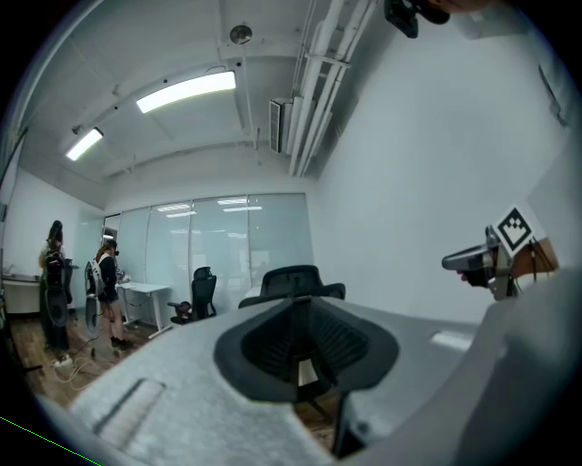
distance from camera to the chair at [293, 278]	0.58 m.
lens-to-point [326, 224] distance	2.27 m.
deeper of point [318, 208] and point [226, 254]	Point [318, 208].
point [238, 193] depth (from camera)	2.26 m.
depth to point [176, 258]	1.89 m.
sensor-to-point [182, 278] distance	1.85 m.
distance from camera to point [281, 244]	2.22 m.
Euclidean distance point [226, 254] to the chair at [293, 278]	1.85 m.
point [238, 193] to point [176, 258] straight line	1.58 m.
